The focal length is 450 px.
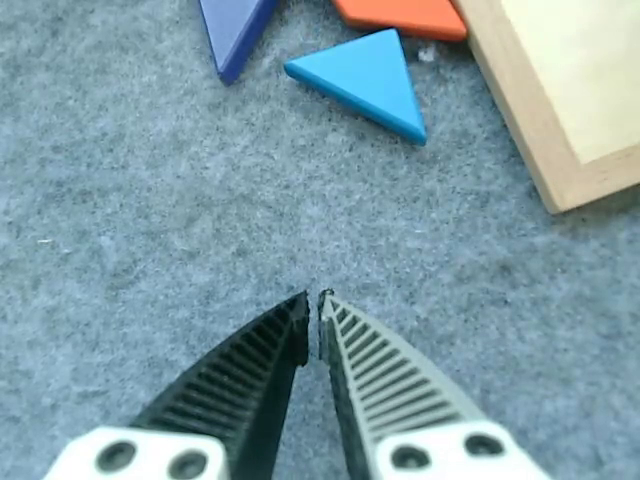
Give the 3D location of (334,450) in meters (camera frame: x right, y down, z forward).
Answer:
(0.004, 0.058, 0.125)

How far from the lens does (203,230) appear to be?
0.135m

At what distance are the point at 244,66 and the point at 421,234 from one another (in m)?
0.072

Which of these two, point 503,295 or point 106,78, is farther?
point 106,78

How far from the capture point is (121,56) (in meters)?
0.142

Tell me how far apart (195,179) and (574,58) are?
110 mm

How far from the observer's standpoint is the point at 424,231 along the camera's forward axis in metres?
0.125

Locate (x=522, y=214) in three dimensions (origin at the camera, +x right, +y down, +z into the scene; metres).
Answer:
(0.054, -0.007, 0.121)

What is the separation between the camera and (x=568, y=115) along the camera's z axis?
4.56 inches

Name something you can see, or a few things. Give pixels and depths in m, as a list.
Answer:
- blue triangle (365,79): 0.122 m

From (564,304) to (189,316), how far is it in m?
0.104

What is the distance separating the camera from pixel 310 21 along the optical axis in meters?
0.133

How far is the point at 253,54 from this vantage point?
0.136 m

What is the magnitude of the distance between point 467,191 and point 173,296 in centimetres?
9.0

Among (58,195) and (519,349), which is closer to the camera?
(519,349)

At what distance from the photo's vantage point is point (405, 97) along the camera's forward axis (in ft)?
0.394

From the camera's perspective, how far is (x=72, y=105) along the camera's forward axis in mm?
144
